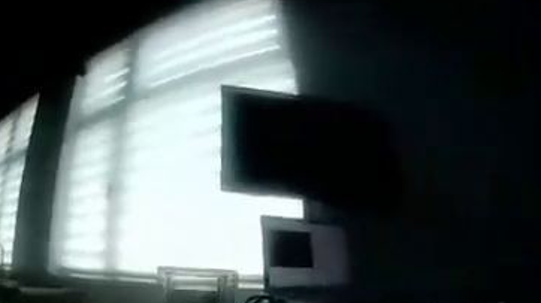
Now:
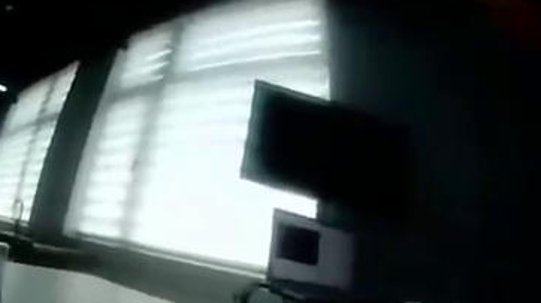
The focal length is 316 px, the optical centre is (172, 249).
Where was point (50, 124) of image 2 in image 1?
[18, 162]
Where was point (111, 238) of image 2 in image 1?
[96, 270]
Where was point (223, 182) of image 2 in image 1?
[203, 196]
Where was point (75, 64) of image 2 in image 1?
[35, 97]
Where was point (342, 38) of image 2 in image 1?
[300, 29]
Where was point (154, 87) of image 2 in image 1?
[118, 108]
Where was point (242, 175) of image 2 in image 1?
[223, 186]
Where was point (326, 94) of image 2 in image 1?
[293, 89]
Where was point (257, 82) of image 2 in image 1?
[223, 87]
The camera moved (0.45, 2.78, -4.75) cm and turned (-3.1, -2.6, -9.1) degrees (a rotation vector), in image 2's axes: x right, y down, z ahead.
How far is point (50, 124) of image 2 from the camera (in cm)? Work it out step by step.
Match in image 1: (18, 162)
Lens distortion: too large to triangulate
Depth by eye ≈ 279.5 cm
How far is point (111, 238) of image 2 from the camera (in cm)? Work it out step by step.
Match in image 1: (96, 270)
Lens distortion: small
Without the rotation = (96, 270) rotated by (3.1, 2.6, 9.1) degrees = (110, 242)
Shift in y = 242 - 238 = 4 px, too small to triangulate
Depth by eye ≈ 196.6 cm
